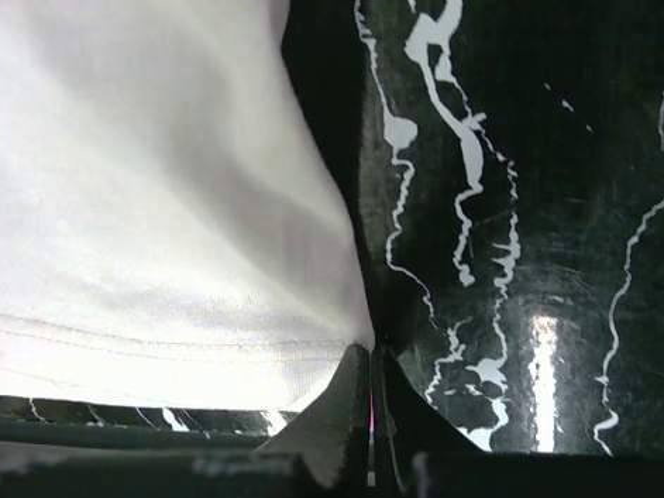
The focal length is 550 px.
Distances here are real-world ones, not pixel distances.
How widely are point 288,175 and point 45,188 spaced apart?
0.058 meters

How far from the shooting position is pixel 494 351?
0.459 ft

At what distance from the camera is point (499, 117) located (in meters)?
0.108

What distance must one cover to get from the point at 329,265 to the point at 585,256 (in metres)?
0.058

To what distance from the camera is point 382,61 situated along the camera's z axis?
0.109 meters

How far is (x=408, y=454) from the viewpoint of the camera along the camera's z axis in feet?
0.247

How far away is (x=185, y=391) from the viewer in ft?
0.545

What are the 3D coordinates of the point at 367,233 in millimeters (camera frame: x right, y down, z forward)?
(8, -4, 131)

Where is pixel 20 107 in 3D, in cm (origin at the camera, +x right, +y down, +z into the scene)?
(-6.6, -3.0, 12.4)

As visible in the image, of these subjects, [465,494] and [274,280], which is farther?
[274,280]

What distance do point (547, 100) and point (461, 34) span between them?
0.020 metres

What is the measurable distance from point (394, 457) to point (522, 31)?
0.077 metres

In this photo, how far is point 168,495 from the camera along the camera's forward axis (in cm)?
3.3

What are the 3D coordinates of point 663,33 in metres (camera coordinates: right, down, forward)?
(0.057, -0.037, 0.092)

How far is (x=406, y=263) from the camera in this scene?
132 mm

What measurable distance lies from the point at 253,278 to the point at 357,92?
50mm

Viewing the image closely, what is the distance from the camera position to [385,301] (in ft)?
0.461

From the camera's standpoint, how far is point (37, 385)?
0.182 m

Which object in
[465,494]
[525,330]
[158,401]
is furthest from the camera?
[158,401]

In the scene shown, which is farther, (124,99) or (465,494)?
(124,99)

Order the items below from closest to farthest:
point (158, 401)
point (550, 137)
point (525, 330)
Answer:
1. point (550, 137)
2. point (525, 330)
3. point (158, 401)

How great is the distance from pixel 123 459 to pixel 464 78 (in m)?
0.093

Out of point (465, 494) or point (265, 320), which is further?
point (265, 320)
